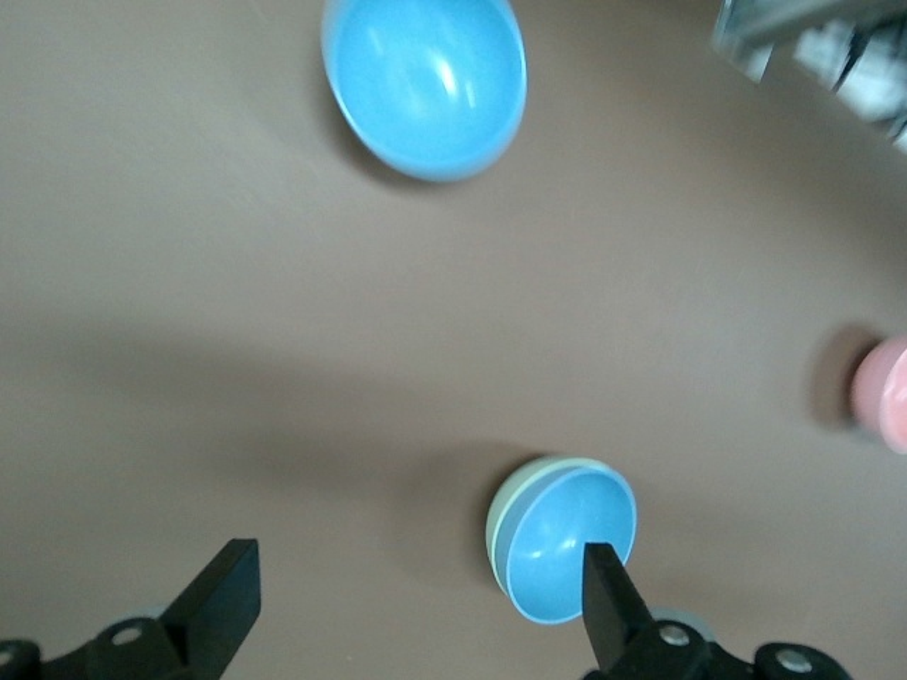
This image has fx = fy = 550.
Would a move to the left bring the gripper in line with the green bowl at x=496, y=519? no
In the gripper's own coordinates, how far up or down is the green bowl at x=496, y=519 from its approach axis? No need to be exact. 4 in down
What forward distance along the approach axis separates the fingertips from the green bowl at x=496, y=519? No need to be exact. 11 in
